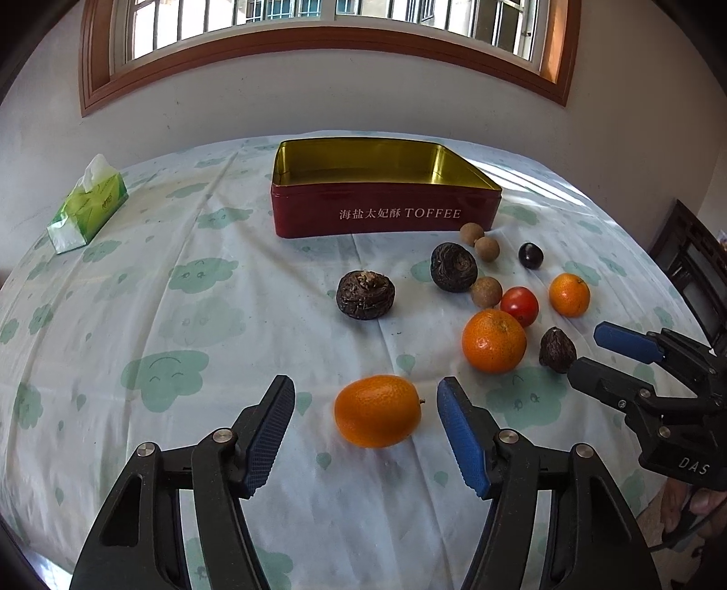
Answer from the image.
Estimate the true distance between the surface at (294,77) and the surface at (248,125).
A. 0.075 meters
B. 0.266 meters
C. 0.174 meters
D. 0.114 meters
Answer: C
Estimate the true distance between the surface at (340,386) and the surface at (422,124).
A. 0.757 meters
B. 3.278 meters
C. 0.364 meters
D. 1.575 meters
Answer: A
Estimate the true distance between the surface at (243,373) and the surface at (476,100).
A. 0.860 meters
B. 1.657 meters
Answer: A
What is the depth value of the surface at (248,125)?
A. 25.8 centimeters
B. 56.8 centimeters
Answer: B
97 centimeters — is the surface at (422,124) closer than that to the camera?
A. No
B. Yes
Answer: B
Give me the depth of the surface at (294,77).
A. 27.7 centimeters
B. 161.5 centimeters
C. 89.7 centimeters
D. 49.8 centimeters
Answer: D
